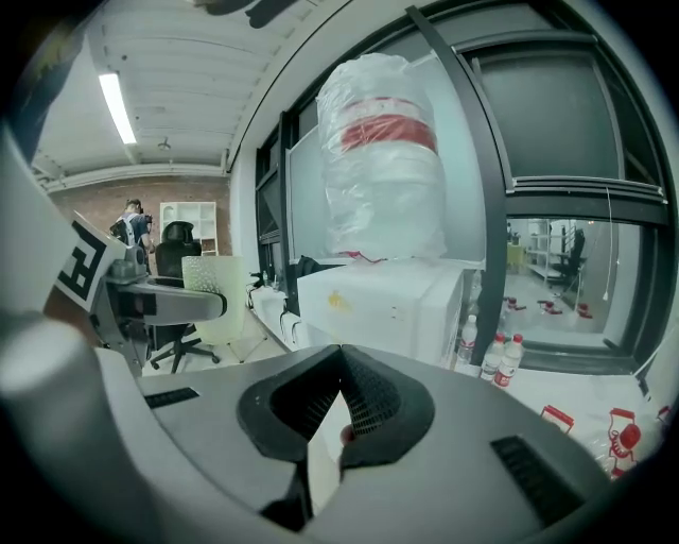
Need depth of the spot at (310, 189) from the camera.
Answer:
The spot at (310, 189) appears at a camera distance of 4.3 ft.
How far into the scene is the spot at (274, 187), counting from the camera?
Answer:
The spot at (274, 187) lies at roughly 5.9 ft from the camera.
Compared with the spot at (280, 341), is the spot at (218, 237) closer to the camera?
Answer:
No.
Is it the spot at (207, 202) or the spot at (411, 153) that's closer to the camera?
Answer:
Weighing the spot at (207, 202) against the spot at (411, 153) for camera distance, the nearer is the spot at (411, 153).
